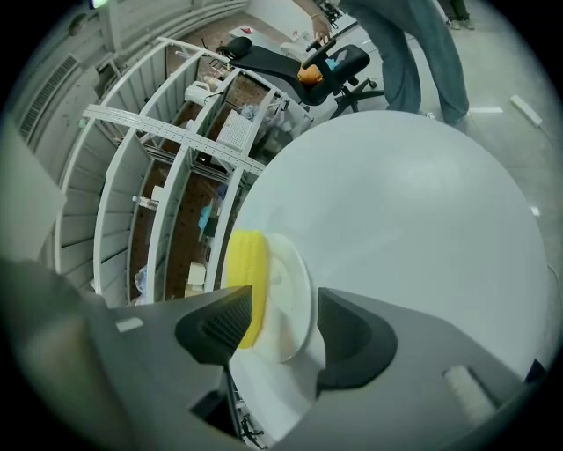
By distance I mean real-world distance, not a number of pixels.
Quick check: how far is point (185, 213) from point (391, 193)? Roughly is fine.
Around 161 cm.
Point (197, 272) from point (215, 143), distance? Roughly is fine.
Around 95 cm.
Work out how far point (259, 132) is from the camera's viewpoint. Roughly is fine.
Around 117 cm.
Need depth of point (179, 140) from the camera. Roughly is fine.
Around 66 cm.
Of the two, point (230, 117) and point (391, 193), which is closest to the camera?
Point (391, 193).
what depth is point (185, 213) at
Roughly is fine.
Around 123 cm.
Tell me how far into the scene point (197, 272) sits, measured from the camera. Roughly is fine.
Around 86 cm.
